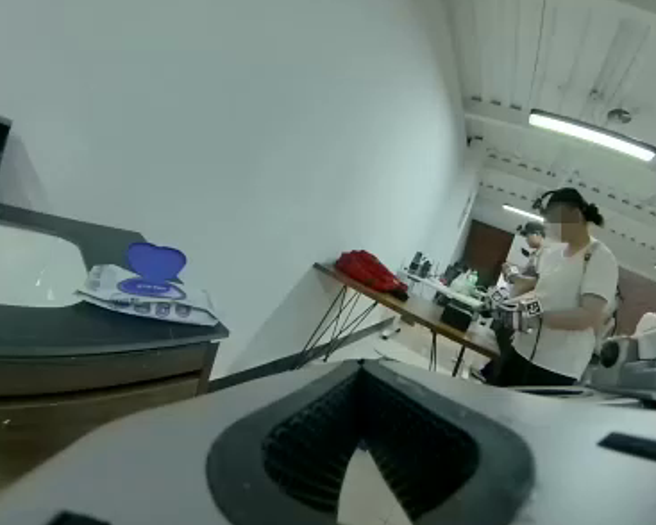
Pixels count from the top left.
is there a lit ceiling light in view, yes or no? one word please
yes

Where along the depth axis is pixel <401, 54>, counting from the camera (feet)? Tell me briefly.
Maybe 4.2 ft.

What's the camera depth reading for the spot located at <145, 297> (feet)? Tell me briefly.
The spot located at <145, 297> sits about 1.2 ft away.

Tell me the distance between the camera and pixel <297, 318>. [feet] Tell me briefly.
The depth is 5.1 ft.

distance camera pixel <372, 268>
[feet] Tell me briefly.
It's roughly 4.9 ft from the lens.

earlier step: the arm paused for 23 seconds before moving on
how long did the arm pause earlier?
23 seconds

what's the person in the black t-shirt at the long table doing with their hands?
the t-shirt is white, not black, and they're holding some kind of device in front of them.

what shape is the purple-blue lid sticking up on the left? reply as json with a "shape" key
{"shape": "heart"}

